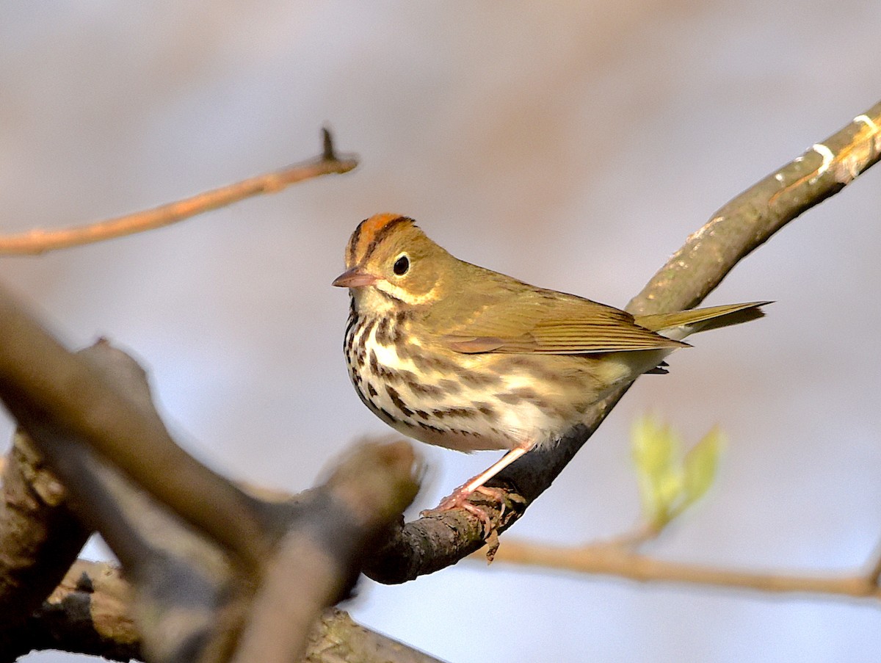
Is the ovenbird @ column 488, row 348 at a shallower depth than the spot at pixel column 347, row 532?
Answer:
no
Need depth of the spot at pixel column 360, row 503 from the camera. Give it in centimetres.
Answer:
~22.9 cm
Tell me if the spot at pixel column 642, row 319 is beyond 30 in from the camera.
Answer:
no
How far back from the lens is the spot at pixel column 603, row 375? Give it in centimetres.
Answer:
~47.4 cm
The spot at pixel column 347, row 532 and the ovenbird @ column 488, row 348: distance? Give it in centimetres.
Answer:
~24.9 cm
